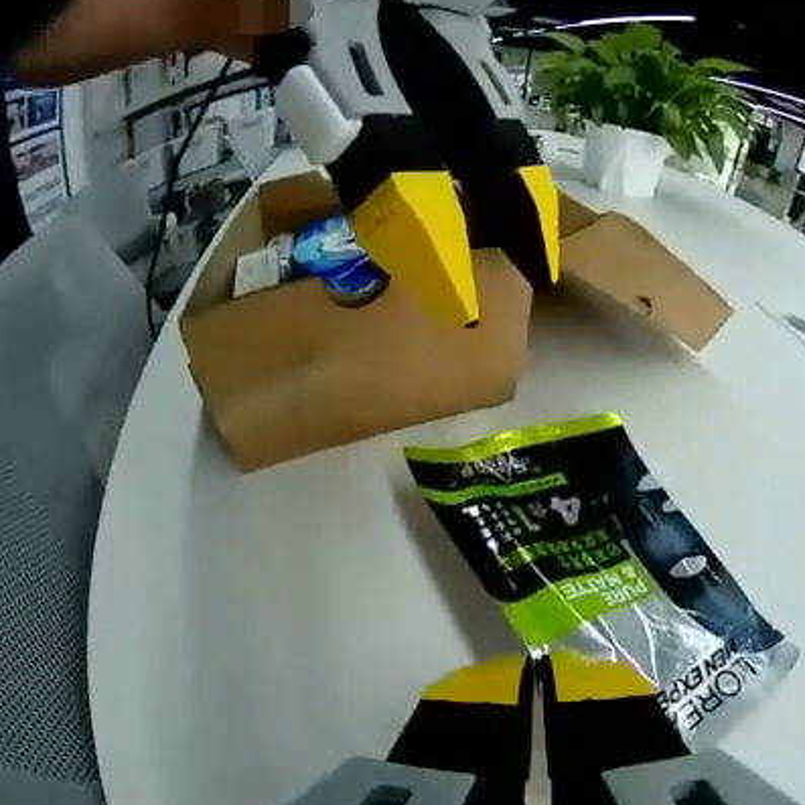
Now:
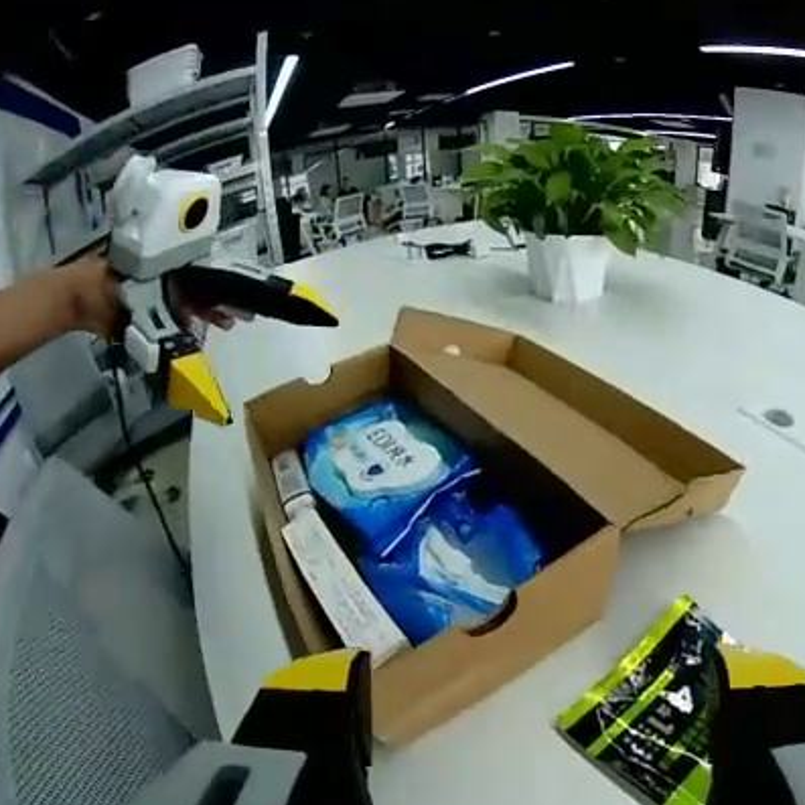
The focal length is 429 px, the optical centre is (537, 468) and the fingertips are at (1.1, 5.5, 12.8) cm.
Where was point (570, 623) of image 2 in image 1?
[463, 373]
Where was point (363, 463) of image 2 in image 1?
[343, 238]
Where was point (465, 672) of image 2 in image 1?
[318, 361]
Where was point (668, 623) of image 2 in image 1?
[581, 428]
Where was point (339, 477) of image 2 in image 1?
[318, 248]
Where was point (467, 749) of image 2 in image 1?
[305, 482]
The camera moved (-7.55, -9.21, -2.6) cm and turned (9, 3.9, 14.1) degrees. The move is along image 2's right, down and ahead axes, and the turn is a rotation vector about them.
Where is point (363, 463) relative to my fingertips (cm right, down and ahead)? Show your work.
In image 1: (343, 238)
Lens distortion: too large to triangulate
Depth by eye ≈ 32.4 cm
Right of the camera ≈ -13.9 cm
Down from the camera ≈ -0.4 cm
Offset = (right, down, depth) - fingertips = (-13.9, -0.4, 32.4) - (1.1, 5.5, 12.8) = (-15.0, -5.9, 19.6) cm
Between the fingers? no
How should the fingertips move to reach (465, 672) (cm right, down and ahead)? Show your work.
In image 1: (318, 361)
Lens distortion: too large to triangulate
Depth by eye ≈ 18.6 cm
Right of the camera ≈ -3.5 cm
Down from the camera ≈ 9.8 cm
Offset = (right, down, depth) - fingertips = (-3.5, 9.8, 18.6) - (1.1, 5.5, 12.8) = (-4.6, 4.3, 5.8) cm
Between the fingers? no
